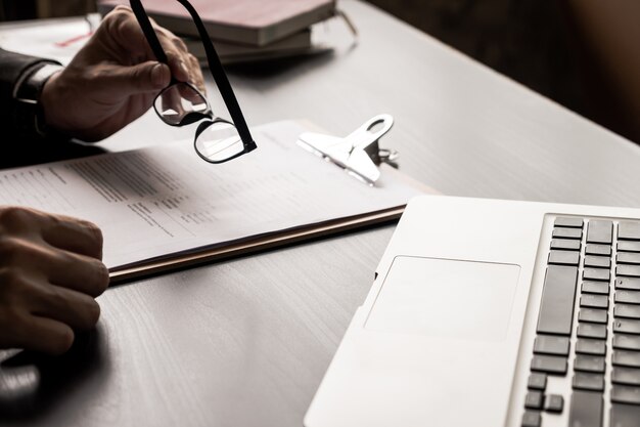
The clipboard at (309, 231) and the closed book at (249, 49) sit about 48.5 cm from each other.
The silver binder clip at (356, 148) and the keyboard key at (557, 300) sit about 30.6 cm from each other.
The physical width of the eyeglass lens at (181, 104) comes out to 4.4 cm.
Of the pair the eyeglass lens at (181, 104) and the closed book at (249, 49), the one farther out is the closed book.
